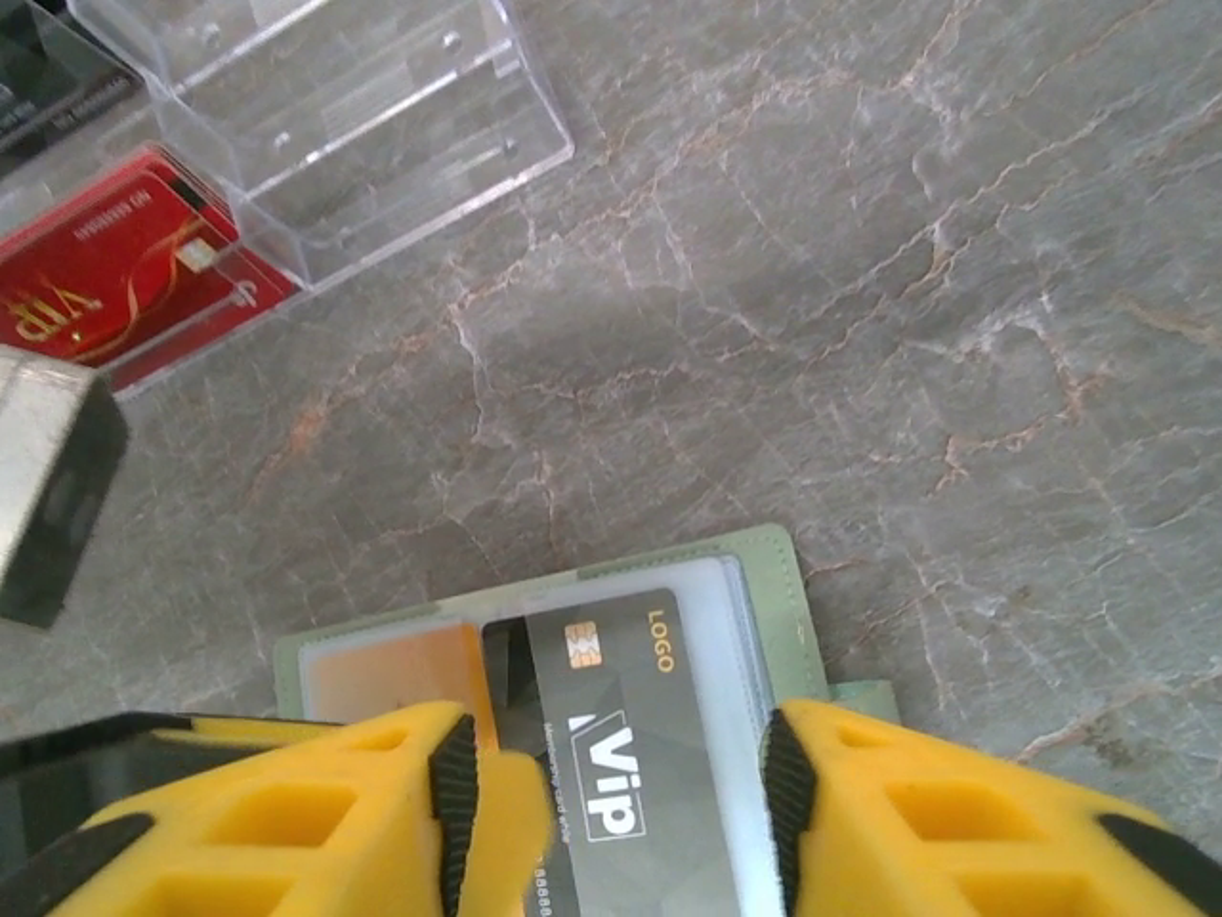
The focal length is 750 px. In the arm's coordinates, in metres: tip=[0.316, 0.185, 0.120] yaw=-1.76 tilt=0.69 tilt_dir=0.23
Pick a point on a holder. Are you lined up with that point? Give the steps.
Holder: at (774, 583)
Going straight down, the gripper lands at: (744, 656)
Error right in the image ≈ 0.007 m
Error up in the image ≈ 0.018 m
Image right, in the arm's axes = (cos(yaw), sin(yaw)) = (cos(-1.76), sin(-1.76)) = (-0.188, -0.982)
Image up, in the arm's axes = (-sin(yaw), cos(yaw)) = (0.982, -0.188)
Move = error right × image right + error up × image up = 0.007 × (-0.188, -0.982) + 0.018 × (0.982, -0.188) = (0.016, -0.010) m
Target = tip + move = (0.316, 0.185) + (0.016, -0.010) = (0.332, 0.175) m
Length of the move = √(0.016² + (-0.010)²) = 0.019 m
Lined up (within 0.02 m)? 0.019 < 0.02, so yes
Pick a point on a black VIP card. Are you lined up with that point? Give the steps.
Black VIP card: at (621, 746)
Going straight down, the gripper lands at: (744, 656)
Error right in the image ≈ -0.032 m
Error up in the image ≈ -0.023 m
Image right, in the arm's axes = (cos(yaw), sin(yaw)) = (cos(-1.76), sin(-1.76)) = (-0.188, -0.982)
Image up, in the arm's axes = (-sin(yaw), cos(yaw)) = (0.982, -0.188)
Move = error right × image right + error up × image up = -0.032 × (-0.188, -0.982) + (-0.023) × (0.982, -0.188) = (-0.017, 0.036) m
Target = tip + move = (0.316, 0.185) + (-0.017, 0.036) = (0.299, 0.221) m
Length of the move = √((-0.017)² + 0.036²) = 0.040 m
Lined up (within 0.02 m)? 0.040 ≥ 0.02, so no
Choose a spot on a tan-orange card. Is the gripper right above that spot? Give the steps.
Tan-orange card: at (384, 673)
Going straight down, the gripper lands at: (744, 656)
Error right in the image ≈ -0.103 m
Error up in the image ≈ -0.009 m
Image right, in the arm's axes = (cos(yaw), sin(yaw)) = (cos(-1.76), sin(-1.76)) = (-0.188, -0.982)
Image up, in the arm's axes = (-sin(yaw), cos(yaw)) = (0.982, -0.188)
Move = error right × image right + error up × image up = -0.103 × (-0.188, -0.982) + (-0.009) × (0.982, -0.188) = (0.011, 0.103) m
Target = tip + move = (0.316, 0.185) + (0.011, 0.103) = (0.327, 0.288) m
Length of the move = √(0.011² + 0.103²) = 0.104 m
Lined up (within 0.02 m)? 0.104 ≥ 0.02, so no
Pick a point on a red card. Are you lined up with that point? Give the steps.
Red card: at (115, 289)
Going straight down, the gripper lands at: (744, 656)
Error right in the image ≈ -0.189 m
Error up in the image ≈ 0.107 m
Image right, in the arm's axes = (cos(yaw), sin(yaw)) = (cos(-1.76), sin(-1.76)) = (-0.188, -0.982)
Image up, in the arm's axes = (-sin(yaw), cos(yaw)) = (0.982, -0.188)
Move = error right × image right + error up × image up = -0.189 × (-0.188, -0.982) + 0.107 × (0.982, -0.188) = (0.141, 0.165) m
Target = tip + move = (0.316, 0.185) + (0.141, 0.165) = (0.457, 0.350) m
Length of the move = √(0.141² + 0.165²) = 0.217 m
Lined up (within 0.02 m)? 0.217 ≥ 0.02, so no
